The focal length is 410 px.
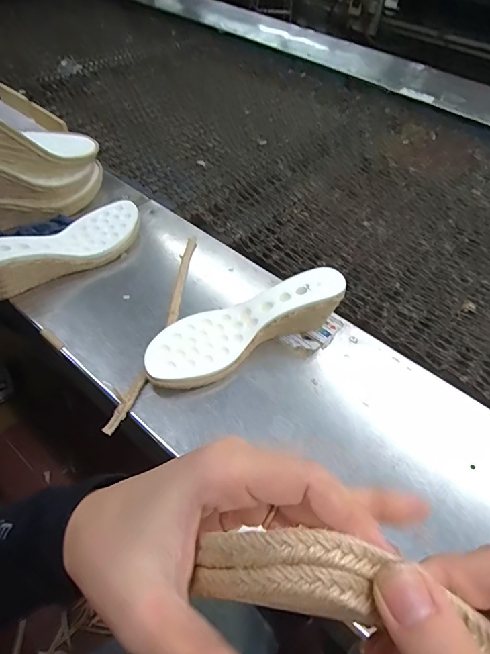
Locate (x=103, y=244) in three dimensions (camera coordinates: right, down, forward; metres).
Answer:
(-0.187, -0.109, 0.544)

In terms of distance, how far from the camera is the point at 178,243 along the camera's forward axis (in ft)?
1.872

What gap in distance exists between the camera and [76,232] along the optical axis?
0.551 meters

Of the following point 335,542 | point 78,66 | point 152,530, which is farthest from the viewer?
point 78,66

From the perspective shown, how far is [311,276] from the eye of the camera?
46.6 cm

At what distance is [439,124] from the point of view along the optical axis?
3.162 ft

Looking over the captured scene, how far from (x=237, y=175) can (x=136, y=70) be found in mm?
554

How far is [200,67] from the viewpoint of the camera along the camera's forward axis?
1.131m

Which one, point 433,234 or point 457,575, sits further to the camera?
point 433,234

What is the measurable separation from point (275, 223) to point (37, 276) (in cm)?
36.9

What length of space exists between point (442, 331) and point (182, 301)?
1.126 ft

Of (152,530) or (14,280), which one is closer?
(152,530)

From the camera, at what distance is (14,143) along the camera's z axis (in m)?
0.504

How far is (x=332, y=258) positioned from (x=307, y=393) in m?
0.273

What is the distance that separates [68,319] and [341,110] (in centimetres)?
83.7

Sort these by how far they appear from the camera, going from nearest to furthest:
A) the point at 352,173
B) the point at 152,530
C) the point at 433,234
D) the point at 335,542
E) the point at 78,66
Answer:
the point at 335,542
the point at 152,530
the point at 433,234
the point at 352,173
the point at 78,66

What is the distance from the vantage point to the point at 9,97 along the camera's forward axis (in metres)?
0.748

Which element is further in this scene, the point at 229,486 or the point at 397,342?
the point at 397,342

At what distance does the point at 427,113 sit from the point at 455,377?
0.792m

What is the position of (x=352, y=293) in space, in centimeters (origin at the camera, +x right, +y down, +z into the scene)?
(15.2, -4.8, 57.9)

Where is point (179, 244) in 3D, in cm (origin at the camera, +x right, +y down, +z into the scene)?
(-9.1, -11.5, 57.0)

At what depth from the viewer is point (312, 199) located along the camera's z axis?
0.737 metres

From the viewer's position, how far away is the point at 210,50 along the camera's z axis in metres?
1.216
